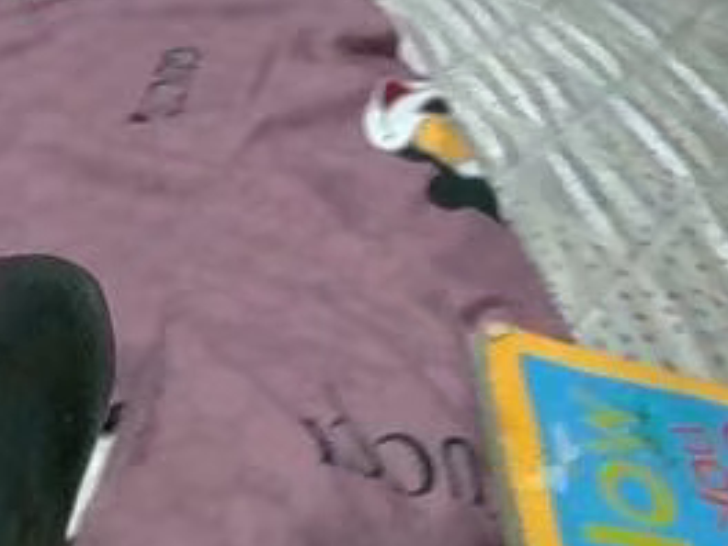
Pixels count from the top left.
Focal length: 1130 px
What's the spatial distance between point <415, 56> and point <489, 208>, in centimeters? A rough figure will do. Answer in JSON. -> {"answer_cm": 20}
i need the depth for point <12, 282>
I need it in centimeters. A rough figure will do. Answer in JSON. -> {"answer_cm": 9}
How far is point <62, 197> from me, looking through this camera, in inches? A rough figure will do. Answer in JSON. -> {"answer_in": 21}
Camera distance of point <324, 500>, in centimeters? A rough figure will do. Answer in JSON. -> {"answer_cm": 34}
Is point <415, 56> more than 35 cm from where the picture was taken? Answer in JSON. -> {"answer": true}
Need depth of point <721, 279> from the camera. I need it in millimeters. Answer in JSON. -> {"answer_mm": 600}
